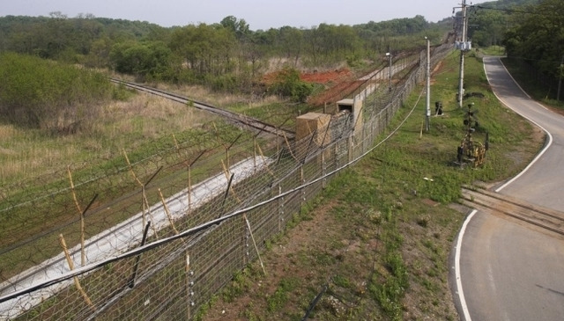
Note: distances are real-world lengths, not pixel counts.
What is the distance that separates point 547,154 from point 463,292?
37.3ft

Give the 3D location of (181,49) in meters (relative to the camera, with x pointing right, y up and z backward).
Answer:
(-9.97, 11.07, -43.12)

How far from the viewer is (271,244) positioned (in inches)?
357

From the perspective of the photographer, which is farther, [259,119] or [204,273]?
[259,119]

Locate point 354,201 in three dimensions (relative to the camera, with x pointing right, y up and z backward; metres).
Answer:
(1.94, -1.11, -11.57)

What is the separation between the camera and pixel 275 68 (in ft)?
154

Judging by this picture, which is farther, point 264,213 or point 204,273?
point 264,213

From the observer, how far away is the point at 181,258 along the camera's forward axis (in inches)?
287

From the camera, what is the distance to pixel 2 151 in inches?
715

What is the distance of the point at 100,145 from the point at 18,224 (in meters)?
8.24

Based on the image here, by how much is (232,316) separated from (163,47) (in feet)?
138

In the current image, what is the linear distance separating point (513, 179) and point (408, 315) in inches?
353

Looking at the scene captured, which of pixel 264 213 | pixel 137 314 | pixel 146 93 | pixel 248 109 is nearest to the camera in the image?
pixel 137 314

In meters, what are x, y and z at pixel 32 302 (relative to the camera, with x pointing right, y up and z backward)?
(-4.34, -2.46, -7.52)

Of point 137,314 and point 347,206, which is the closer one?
point 137,314

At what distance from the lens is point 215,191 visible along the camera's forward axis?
1251cm

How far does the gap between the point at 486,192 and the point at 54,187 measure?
44.2ft

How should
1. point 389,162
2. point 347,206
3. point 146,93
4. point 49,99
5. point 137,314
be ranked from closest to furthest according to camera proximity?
point 137,314 → point 347,206 → point 389,162 → point 49,99 → point 146,93

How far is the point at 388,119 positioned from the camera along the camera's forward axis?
20.0 metres

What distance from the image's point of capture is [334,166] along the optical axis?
1295 centimetres

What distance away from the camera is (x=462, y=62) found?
2256 centimetres

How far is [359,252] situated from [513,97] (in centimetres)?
2591

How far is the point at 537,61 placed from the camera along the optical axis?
33.1 meters
